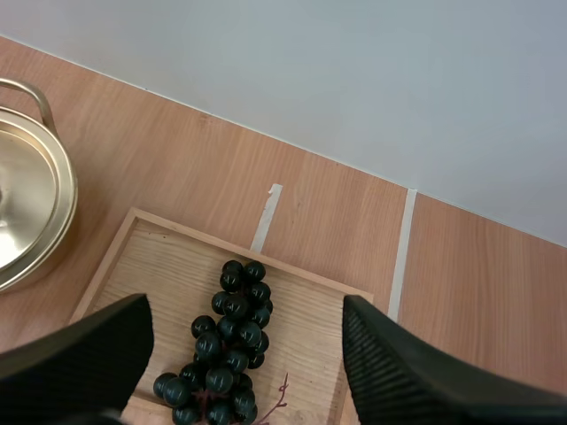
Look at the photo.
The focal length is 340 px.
dist the surface at (17, 384) to the surface at (78, 294)	30.5cm
the surface at (176, 90) vs the surface at (99, 330) farther	the surface at (176, 90)
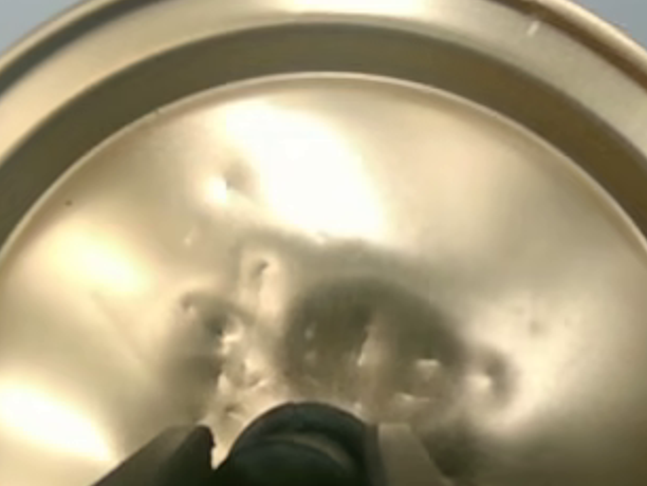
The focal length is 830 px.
dist the surface at (451, 263) to the surface at (565, 353)	2.5cm
the surface at (407, 351) vs the surface at (313, 451) farther	the surface at (407, 351)
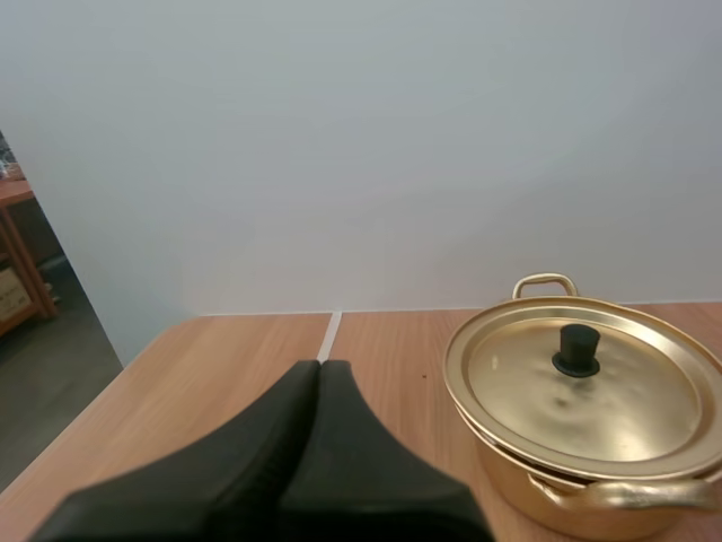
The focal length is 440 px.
dist the surface at (95, 366) to the surface at (454, 254)	195.5cm
the surface at (245, 377) vs the surface at (2, 293) farther	the surface at (2, 293)
